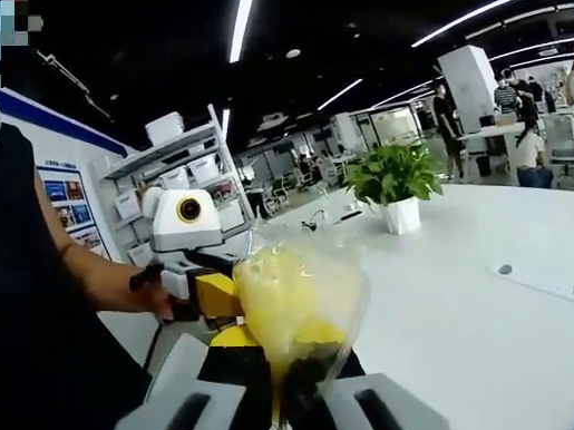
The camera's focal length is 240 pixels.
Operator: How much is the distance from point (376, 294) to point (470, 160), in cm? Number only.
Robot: 462.6
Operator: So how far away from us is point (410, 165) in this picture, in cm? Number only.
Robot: 68.4
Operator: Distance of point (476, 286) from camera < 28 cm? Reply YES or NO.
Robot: NO
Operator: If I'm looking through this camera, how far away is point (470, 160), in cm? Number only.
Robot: 345.6
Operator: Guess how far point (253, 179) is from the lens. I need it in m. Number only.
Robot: 5.670
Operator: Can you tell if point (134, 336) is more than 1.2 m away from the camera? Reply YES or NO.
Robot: YES
